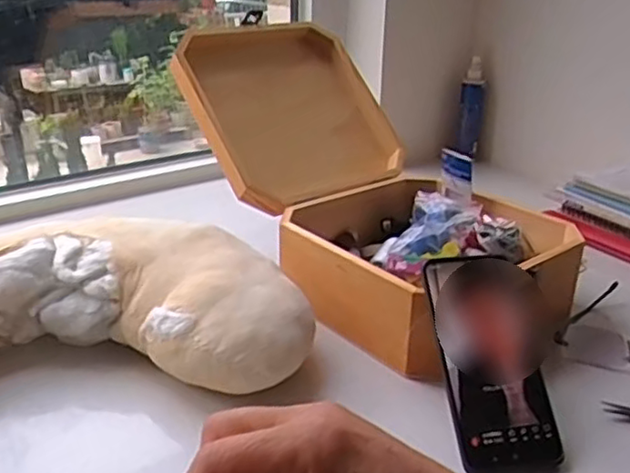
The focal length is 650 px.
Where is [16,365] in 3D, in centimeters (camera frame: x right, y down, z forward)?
(-26.6, 11.5, 58.7)

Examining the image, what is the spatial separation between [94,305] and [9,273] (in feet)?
0.26

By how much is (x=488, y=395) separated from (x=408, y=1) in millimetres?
717

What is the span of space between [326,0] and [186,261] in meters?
0.70

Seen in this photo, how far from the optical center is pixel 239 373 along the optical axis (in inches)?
19.61

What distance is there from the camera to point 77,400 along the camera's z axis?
586 mm

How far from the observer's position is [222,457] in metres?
0.25

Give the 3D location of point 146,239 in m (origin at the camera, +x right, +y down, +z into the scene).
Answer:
(-0.155, 0.003, 0.601)

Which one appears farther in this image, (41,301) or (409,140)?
(409,140)

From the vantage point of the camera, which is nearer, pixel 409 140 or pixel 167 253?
pixel 167 253

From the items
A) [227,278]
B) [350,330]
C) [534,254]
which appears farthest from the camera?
[534,254]

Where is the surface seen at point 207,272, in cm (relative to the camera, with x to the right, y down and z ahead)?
(-9.2, 3.0, 55.8)

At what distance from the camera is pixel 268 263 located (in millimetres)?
588

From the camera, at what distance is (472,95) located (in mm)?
1100

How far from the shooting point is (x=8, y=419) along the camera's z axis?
0.58m

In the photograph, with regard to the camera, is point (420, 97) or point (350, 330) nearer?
point (350, 330)

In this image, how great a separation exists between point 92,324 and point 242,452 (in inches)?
13.91

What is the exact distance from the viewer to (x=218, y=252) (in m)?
0.59

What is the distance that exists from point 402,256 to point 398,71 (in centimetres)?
46.6

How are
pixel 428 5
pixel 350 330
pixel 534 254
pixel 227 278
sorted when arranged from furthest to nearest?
pixel 428 5 → pixel 534 254 → pixel 350 330 → pixel 227 278

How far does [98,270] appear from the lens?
0.57 metres

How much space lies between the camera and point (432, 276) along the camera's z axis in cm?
51.4

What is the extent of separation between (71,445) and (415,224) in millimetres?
403
